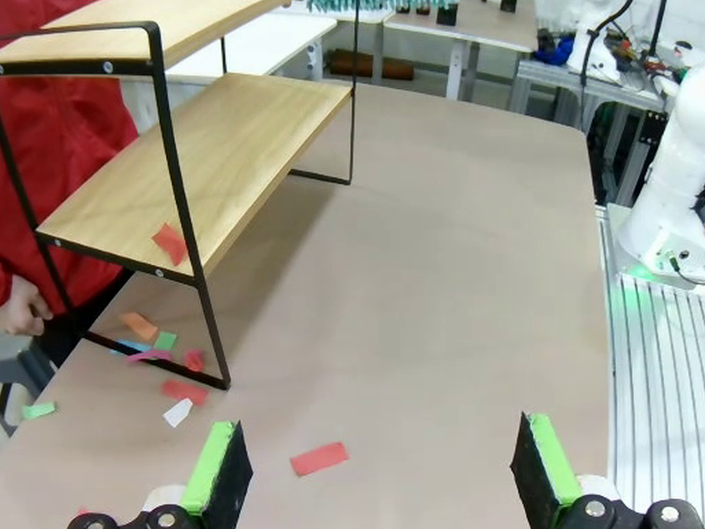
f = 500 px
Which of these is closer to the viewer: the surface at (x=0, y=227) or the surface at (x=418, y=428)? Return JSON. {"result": "surface at (x=418, y=428)"}
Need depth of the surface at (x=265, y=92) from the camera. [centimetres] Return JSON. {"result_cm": 64}
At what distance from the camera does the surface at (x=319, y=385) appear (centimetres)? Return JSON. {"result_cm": 50}
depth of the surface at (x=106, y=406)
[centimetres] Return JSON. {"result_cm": 47}
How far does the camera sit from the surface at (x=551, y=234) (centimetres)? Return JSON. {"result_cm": 70}
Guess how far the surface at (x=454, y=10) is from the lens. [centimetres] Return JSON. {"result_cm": 183}
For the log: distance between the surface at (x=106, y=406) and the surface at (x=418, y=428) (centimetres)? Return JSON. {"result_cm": 32}
